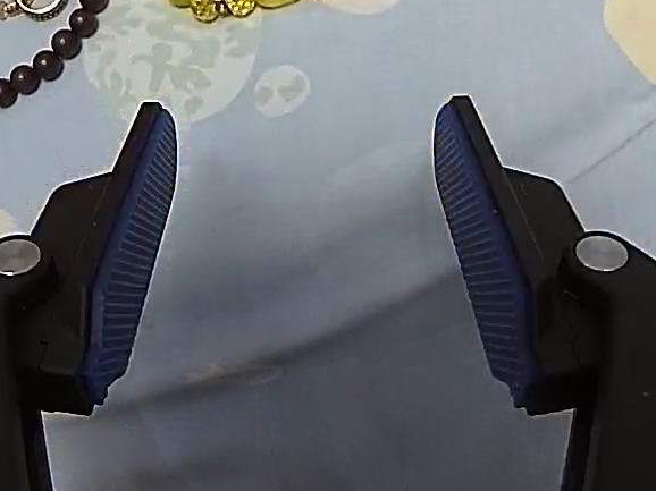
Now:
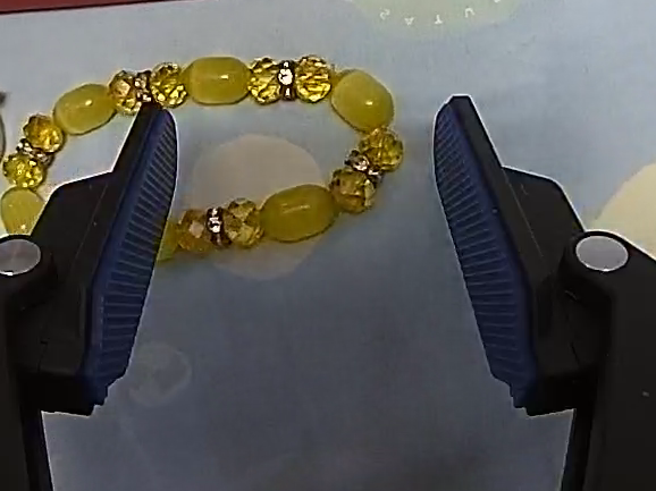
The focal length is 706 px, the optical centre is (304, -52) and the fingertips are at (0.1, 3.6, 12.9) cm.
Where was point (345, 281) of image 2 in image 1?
[432, 18]
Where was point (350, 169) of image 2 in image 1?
out of view
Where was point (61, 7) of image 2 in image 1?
out of view
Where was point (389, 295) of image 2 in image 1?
[465, 21]
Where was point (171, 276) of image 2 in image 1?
[298, 11]
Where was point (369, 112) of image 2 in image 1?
out of view
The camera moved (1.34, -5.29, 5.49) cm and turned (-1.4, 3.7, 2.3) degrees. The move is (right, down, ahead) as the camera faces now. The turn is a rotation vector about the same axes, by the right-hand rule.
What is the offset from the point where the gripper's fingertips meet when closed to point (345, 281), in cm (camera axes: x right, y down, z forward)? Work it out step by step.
In image 1: (432, 18)
Lens distortion: too large to triangulate
Estimated depth ≈ 12.3 cm
Right of the camera ≈ 0.8 cm
Down from the camera ≈ 6.3 cm
Offset = (right, down, depth) − fingertips = (0.8, 6.3, 12.3) − (0.1, 3.6, 12.9) = (0.7, 2.7, -0.6) cm
Would closing now pinch that exact spot? no
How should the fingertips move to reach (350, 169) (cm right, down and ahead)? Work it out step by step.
In image 1: out of view, so can't triangulate
Estimated depth ≈ 13.2 cm
Right of the camera ≈ 0.9 cm
Down from the camera ≈ 4.3 cm
Offset = (right, down, depth) − fingertips = (0.9, 4.3, 13.2) − (0.1, 3.6, 12.9) = (0.8, 0.7, 0.3) cm
Would closing now pinch that exact spot? yes
